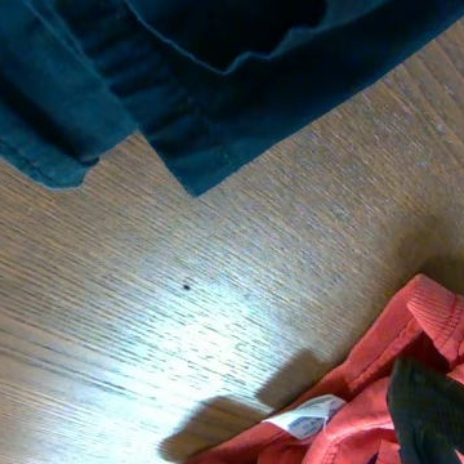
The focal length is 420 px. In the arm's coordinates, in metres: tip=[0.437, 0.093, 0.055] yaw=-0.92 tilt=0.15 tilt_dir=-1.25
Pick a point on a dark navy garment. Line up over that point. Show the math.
Dark navy garment: at (57, 75)
Going straight down, the gripper lands at: (161, 241)
Gap right in the picture ~ -0.023 m
Gap up in the picture ~ 0.062 m
Picture right, in the arm's axes = (cos(yaw), sin(yaw)) = (cos(-0.92), sin(-0.92)) = (0.606, -0.796)
Picture up, in the arm's axes = (-sin(yaw), cos(yaw)) = (0.796, 0.606)
Move = gap right * picture right + gap up * picture up = -0.023 * (0.606, -0.796) + 0.062 * (0.796, 0.606) = (0.035, 0.056) m
Goal = tip + move = (0.437, 0.093) + (0.035, 0.056) = (0.472, 0.149) m
Distance to move = sqrt(0.035**2 + 0.056**2) = 0.066 m
Lined up already (within 0.02 m)? 0.066 >= 0.02, so no
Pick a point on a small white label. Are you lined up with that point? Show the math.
Small white label: at (300, 420)
Going straight down, the gripper lands at: (161, 241)
Gap right in the picture ~ 0.065 m
Gap up in the picture ~ -0.102 m
Picture right, in the arm's axes = (cos(yaw), sin(yaw)) = (cos(-0.92), sin(-0.92)) = (0.606, -0.796)
Picture up, in the arm's axes = (-sin(yaw), cos(yaw)) = (0.796, 0.606)
Move = gap right * picture right + gap up * picture up = 0.065 * (0.606, -0.796) + (-0.102) * (0.796, 0.606) = (-0.042, -0.114) m
Goal = tip + move = (0.437, 0.093) + (-0.042, -0.114) = (0.395, -0.021) m
Distance to move = sqrt((-0.042)**2 + (-0.114)**2) = 0.121 m
Lined up (within 0.02 m)? 0.121 >= 0.02, so no
